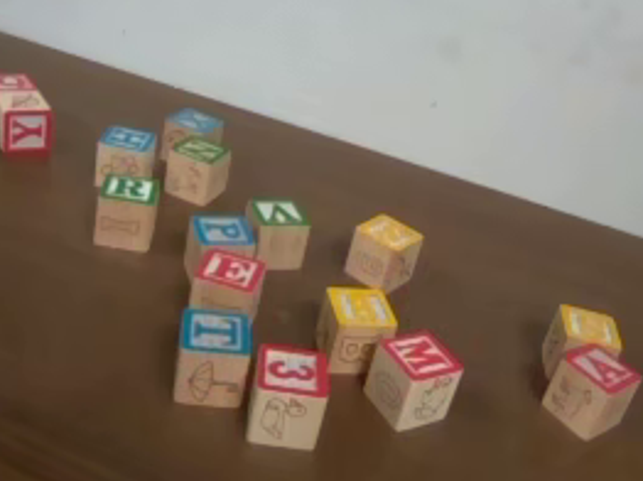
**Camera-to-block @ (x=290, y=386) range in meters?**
0.329 m

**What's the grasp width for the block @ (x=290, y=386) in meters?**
0.030 m

